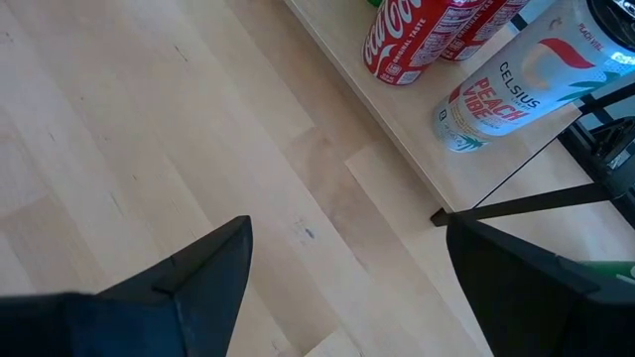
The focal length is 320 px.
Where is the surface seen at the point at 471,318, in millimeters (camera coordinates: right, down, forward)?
(153, 138, 315)

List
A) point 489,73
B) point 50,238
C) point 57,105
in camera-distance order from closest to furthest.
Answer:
point 489,73 → point 50,238 → point 57,105

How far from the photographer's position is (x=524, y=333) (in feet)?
0.235

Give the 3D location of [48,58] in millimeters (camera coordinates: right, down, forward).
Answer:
(-259, -116, 305)

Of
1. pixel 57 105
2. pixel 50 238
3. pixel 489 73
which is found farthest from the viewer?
pixel 57 105

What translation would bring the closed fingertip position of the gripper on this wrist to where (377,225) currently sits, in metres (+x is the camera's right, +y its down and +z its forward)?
(0.049, 0.028, 0.212)

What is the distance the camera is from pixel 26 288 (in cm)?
25.6

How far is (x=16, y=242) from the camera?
0.263 m

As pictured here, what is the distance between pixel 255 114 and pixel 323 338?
0.734 ft

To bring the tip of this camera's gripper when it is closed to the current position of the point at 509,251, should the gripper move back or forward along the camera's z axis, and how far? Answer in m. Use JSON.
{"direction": "back", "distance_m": 0.032}

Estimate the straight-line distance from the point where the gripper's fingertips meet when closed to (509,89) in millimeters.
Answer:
177

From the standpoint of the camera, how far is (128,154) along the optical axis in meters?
0.296

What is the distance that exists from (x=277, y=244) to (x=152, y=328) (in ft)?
0.820

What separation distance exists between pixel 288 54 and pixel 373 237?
21.6 centimetres

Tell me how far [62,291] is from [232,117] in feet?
0.679

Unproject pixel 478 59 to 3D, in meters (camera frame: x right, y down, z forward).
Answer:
(0.171, -0.127, 0.338)

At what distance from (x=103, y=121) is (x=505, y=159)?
0.387 metres

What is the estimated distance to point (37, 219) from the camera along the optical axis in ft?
0.884

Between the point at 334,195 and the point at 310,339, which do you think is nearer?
the point at 310,339

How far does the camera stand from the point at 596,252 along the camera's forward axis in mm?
358

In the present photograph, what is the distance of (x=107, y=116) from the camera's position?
0.301 meters

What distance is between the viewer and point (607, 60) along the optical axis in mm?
164

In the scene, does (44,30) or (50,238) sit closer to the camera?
(50,238)

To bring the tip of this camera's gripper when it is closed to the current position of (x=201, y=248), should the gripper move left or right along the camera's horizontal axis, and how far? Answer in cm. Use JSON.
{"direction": "left", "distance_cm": 3.9}

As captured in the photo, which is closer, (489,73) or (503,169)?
(489,73)

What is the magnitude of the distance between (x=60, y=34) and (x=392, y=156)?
1.165 ft

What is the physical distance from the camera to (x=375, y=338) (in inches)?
11.57
